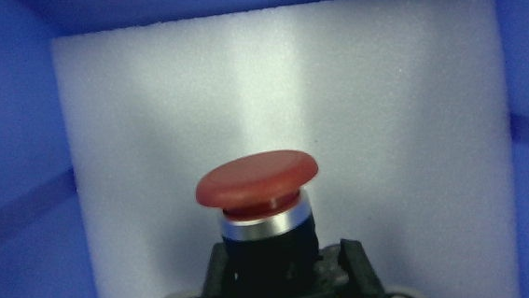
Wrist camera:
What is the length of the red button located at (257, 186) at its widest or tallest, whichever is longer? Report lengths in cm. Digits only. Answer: 4.0
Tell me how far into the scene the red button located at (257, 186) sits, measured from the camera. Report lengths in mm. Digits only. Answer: 133
